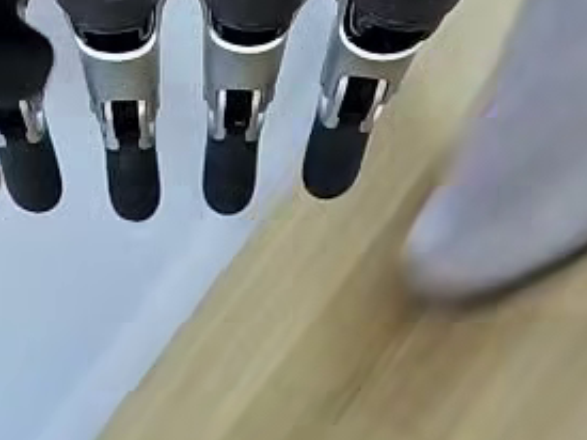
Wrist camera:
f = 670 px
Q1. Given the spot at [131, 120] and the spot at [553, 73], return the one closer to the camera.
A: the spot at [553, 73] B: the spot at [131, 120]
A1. B

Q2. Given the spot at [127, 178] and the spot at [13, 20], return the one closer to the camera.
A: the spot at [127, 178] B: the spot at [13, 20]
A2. B

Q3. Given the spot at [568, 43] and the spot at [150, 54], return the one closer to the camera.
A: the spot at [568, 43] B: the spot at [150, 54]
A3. B

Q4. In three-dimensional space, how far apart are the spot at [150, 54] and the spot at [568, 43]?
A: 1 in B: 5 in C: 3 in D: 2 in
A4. B

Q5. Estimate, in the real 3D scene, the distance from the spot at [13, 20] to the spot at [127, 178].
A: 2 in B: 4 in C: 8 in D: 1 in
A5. B

